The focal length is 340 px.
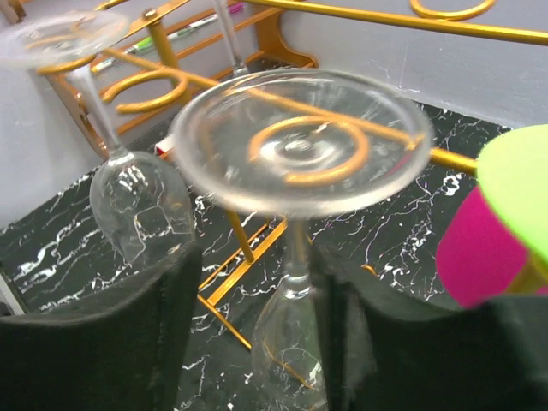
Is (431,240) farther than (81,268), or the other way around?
(81,268)

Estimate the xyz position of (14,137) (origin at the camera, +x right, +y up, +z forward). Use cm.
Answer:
(-45.2, 12.4, 58.0)

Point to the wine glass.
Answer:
(295, 257)

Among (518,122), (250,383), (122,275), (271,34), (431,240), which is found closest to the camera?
(250,383)

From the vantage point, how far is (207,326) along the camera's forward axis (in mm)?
415

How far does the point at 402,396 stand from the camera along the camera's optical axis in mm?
63

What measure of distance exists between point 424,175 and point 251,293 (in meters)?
0.321

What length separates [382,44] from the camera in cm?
65.1

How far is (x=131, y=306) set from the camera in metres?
0.076

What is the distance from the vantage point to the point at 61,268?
50.8 cm

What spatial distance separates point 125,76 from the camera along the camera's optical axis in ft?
1.988

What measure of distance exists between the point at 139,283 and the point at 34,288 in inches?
20.40

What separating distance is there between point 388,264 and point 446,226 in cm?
10.3

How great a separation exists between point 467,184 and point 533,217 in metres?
0.493

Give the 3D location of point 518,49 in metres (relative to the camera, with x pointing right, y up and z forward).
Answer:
(0.376, 0.246, 0.514)

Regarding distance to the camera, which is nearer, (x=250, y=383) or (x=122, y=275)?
(x=250, y=383)

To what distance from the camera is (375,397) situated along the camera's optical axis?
7.5 centimetres

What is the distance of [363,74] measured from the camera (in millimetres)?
715
